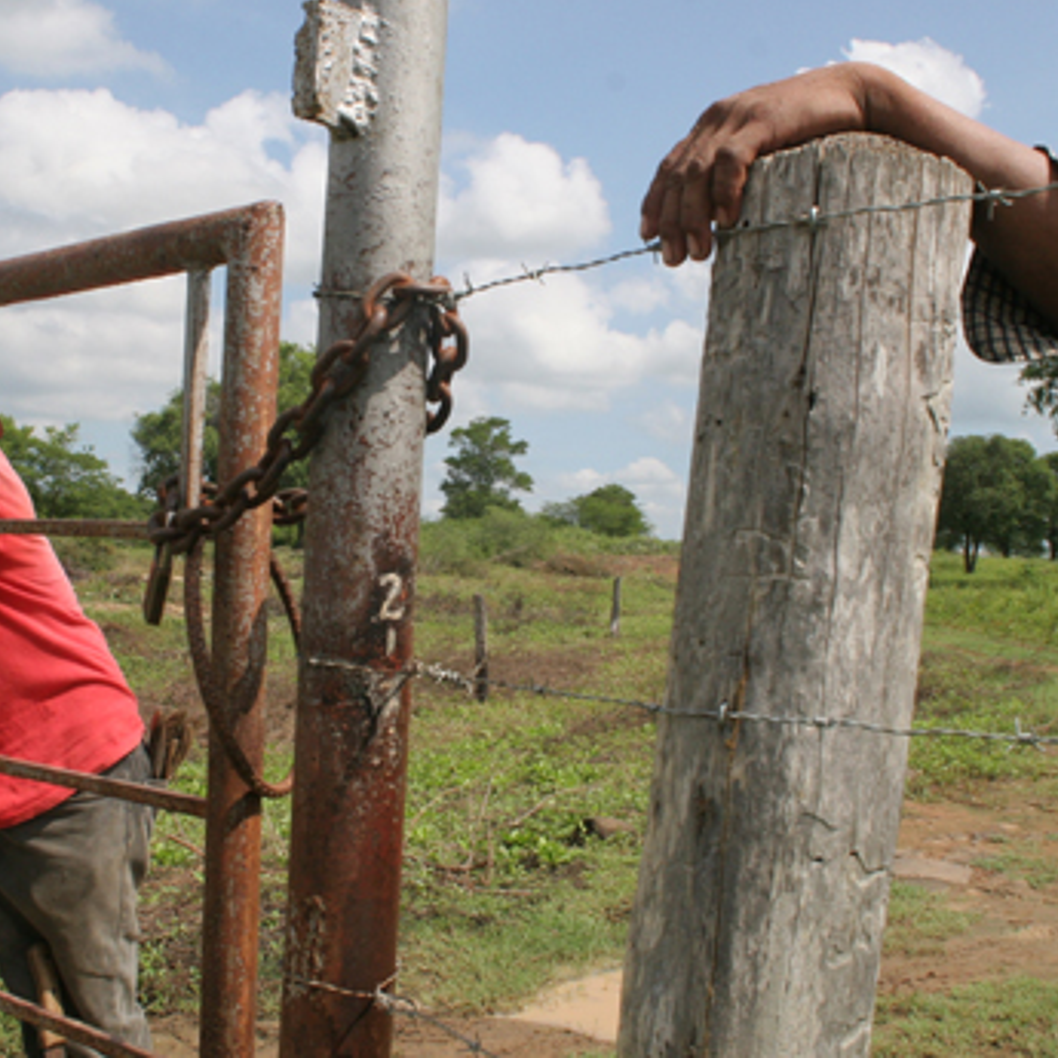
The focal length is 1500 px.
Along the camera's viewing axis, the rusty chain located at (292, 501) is 1.45 m out.
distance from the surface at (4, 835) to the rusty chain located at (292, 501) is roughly 1.07 m
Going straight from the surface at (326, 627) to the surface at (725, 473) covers 0.40 m.
